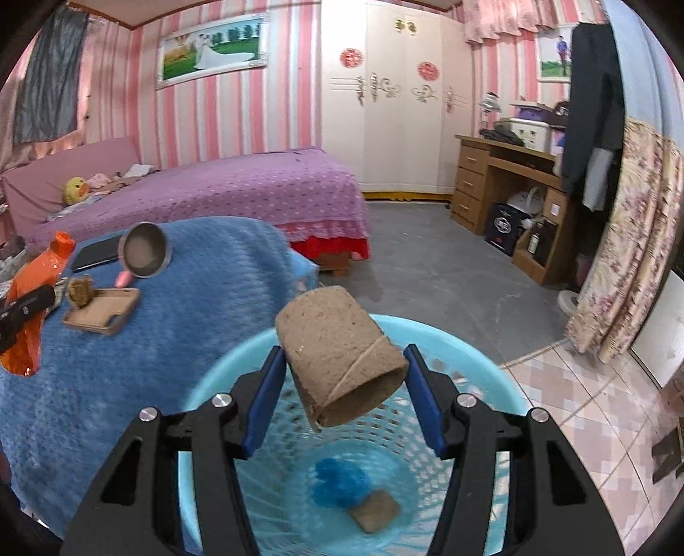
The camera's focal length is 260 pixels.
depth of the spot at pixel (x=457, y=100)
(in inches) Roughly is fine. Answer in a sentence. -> From the lens, the spot at pixel (x=457, y=100) is about 79 in away.
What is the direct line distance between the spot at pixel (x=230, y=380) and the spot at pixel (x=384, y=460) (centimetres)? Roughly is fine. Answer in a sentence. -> The real-world distance between the spot at pixel (x=230, y=380) and the spot at pixel (x=384, y=460) is approximately 26 cm.
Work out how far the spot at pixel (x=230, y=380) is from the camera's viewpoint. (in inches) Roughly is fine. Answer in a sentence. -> The spot at pixel (x=230, y=380) sits 7 in from the camera.
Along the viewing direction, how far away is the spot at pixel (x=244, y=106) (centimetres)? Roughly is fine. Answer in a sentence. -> Relative to the camera, the spot at pixel (x=244, y=106) sits at a depth of 225 cm.
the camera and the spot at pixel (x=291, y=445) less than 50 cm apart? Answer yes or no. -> yes
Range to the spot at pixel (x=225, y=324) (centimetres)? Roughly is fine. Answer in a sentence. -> The spot at pixel (x=225, y=324) appears at a camera distance of 25 cm.
